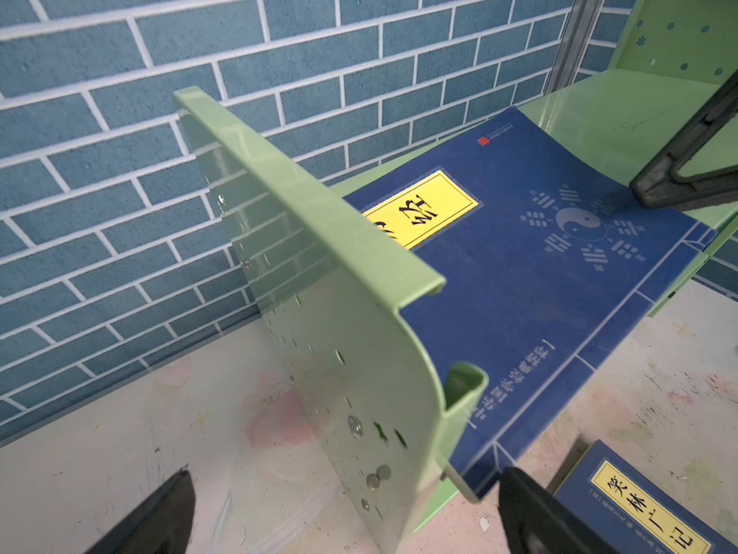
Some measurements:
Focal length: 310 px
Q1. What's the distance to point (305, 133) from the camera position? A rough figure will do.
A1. About 17 inches from the camera.

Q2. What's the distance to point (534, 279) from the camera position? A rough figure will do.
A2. About 5 inches from the camera.

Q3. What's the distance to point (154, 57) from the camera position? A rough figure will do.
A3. About 12 inches from the camera.

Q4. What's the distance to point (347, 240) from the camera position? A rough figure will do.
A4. About 3 inches from the camera.

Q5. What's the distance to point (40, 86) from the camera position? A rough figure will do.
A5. About 11 inches from the camera.

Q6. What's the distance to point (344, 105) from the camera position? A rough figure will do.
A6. About 18 inches from the camera.

